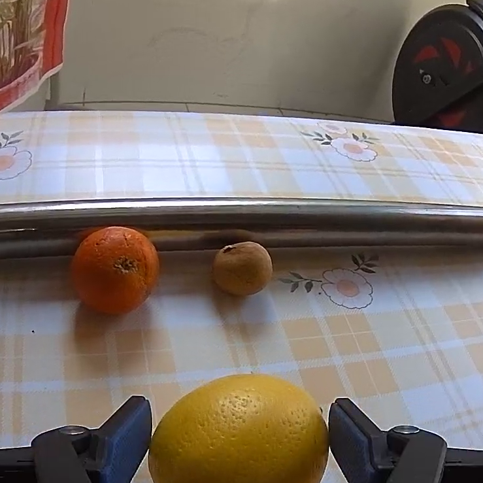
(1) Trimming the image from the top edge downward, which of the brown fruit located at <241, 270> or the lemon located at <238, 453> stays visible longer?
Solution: The lemon
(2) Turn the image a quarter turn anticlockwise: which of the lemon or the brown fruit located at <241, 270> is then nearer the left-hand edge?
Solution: The brown fruit
